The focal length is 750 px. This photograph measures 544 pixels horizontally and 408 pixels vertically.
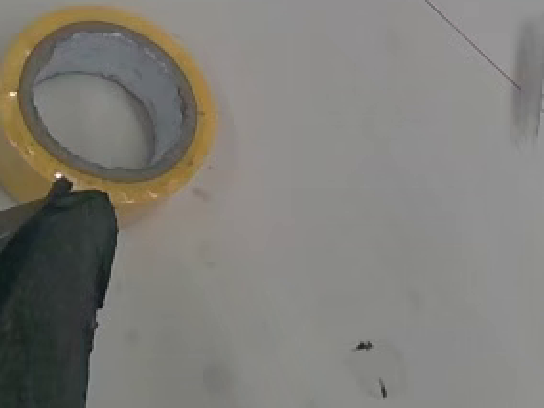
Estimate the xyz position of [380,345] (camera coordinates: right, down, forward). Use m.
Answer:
(0.026, 0.034, 0.186)

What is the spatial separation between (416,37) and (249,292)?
106 mm

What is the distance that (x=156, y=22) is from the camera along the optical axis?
18.4 centimetres

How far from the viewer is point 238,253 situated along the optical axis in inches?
6.89

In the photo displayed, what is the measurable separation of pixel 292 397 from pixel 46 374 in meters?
0.099

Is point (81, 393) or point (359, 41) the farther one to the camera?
point (359, 41)

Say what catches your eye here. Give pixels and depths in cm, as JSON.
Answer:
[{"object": "tape roll", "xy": [100, 108], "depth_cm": 16.9}]

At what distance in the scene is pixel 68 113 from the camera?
0.542ft

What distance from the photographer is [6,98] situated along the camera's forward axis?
0.476 feet

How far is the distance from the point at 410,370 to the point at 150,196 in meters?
0.078

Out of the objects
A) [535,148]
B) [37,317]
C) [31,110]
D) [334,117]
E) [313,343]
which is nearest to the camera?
[37,317]

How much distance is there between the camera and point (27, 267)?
0.074m

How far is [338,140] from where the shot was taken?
20.2cm

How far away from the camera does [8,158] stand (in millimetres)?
146

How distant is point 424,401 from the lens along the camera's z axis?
0.186 meters

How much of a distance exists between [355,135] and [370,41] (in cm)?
3.5

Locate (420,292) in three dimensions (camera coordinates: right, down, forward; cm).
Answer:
(3.8, 2.2, 19.7)

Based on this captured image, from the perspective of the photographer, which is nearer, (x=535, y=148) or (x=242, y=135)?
(x=242, y=135)
